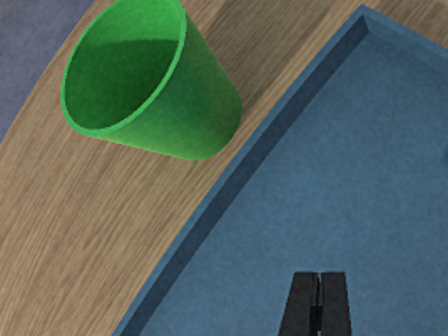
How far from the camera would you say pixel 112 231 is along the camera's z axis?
293mm

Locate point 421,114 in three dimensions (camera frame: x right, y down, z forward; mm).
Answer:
(100, -30, 212)

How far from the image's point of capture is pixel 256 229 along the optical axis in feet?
0.782

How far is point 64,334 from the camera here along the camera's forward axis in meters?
0.295

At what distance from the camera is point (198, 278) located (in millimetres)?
248

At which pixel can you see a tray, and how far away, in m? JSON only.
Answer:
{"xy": [442, 270], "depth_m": 0.186}

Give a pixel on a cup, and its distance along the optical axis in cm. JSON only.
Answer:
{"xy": [135, 67], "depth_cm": 26.2}

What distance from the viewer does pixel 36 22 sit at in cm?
49.7

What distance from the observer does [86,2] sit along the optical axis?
529 mm

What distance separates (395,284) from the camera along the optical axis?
19.5 cm

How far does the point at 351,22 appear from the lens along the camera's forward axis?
226 mm
